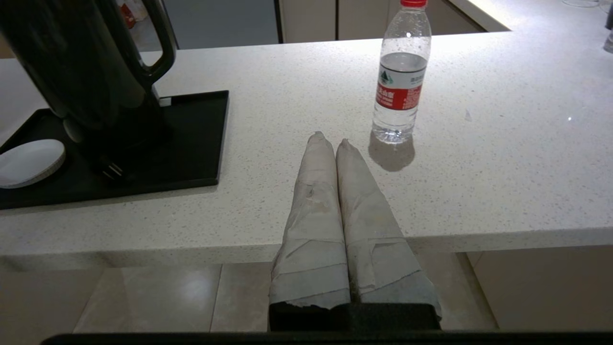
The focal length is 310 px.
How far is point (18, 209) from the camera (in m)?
0.41
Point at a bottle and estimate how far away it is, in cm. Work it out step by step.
Location: (400, 82)
Edges: (378, 72), (423, 77)
Apparent size = √((423 - 378)² + (77 - 72)²) = 45 px
True size ≈ 5.9 cm
Distance from the camera = focal length · true size / apparent size = 310 · 5.9 / 45 = 40.6 cm
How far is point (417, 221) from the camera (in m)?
0.36
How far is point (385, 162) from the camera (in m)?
0.43
